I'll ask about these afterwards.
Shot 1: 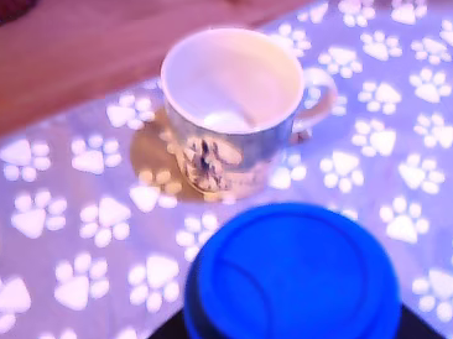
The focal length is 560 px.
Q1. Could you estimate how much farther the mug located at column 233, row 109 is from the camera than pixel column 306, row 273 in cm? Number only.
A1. 30.0

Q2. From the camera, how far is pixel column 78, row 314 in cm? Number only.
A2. 31.9

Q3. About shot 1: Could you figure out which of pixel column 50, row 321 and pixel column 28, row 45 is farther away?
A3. pixel column 28, row 45

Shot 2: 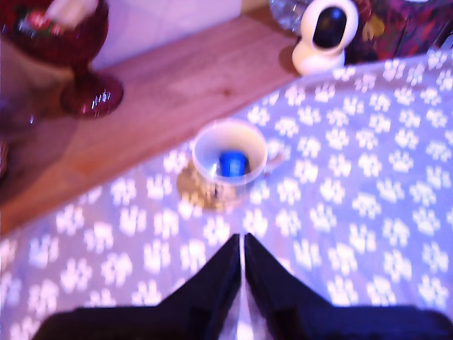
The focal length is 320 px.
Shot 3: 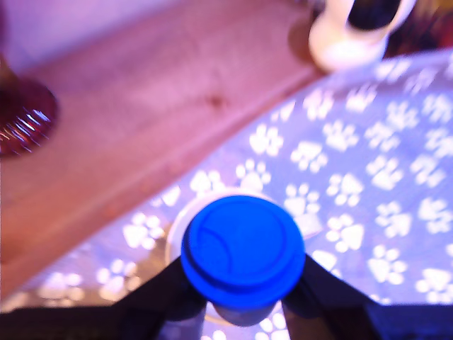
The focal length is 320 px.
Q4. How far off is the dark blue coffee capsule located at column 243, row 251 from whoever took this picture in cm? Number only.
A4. 8.4

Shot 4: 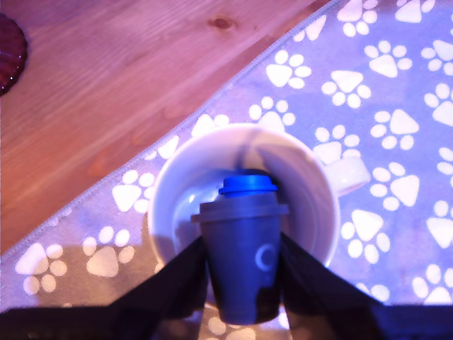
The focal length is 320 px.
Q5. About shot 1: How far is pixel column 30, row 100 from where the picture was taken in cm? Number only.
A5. 40.7

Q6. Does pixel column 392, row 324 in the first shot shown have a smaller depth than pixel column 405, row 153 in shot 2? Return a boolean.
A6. True

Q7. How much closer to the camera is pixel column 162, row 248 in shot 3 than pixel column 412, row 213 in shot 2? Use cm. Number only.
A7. 11.2

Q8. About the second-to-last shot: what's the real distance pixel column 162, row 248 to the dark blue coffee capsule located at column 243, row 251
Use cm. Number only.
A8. 19.9

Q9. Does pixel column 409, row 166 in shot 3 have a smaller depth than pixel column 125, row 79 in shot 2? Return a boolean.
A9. True

